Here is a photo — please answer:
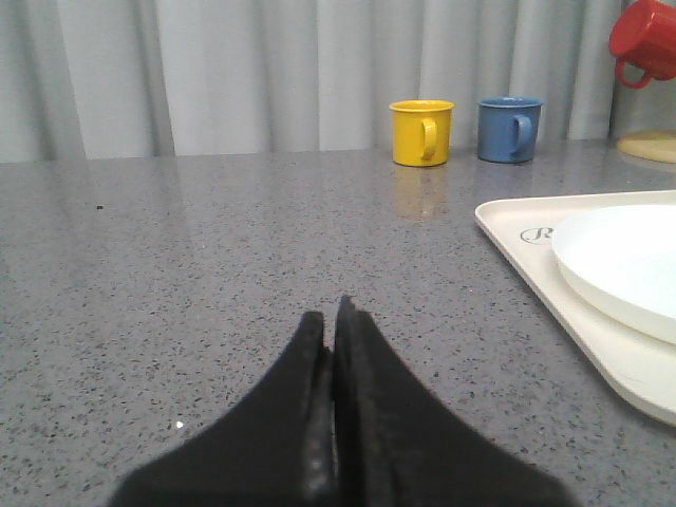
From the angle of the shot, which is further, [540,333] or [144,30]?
[144,30]

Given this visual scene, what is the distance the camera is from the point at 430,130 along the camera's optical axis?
0.586 meters

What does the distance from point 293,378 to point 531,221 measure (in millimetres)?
382

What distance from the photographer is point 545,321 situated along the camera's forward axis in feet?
0.949

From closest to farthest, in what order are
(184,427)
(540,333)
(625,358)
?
1. (184,427)
2. (625,358)
3. (540,333)

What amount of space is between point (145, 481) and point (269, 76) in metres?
0.671

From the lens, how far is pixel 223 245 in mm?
412

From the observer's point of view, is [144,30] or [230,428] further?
[144,30]

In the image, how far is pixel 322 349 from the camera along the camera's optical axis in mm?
107

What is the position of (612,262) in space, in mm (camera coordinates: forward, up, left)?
(347, -22, -182)

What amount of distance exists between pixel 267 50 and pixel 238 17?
0.171 ft

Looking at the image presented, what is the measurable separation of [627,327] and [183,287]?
0.266m

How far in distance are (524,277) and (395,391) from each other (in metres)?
0.267

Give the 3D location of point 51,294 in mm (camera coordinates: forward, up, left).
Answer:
(345, -42, 190)

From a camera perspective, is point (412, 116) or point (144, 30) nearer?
point (412, 116)

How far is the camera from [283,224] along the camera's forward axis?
1.473ft

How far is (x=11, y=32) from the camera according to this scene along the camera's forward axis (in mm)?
638

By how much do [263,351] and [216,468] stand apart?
0.219 m

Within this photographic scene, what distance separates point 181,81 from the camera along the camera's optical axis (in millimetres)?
668

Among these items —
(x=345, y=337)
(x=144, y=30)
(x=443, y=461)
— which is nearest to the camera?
(x=443, y=461)

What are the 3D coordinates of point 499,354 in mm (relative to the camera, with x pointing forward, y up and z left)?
(262, -63, -81)

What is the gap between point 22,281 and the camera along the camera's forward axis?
0.366 m

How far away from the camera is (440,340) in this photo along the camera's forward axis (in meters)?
0.275
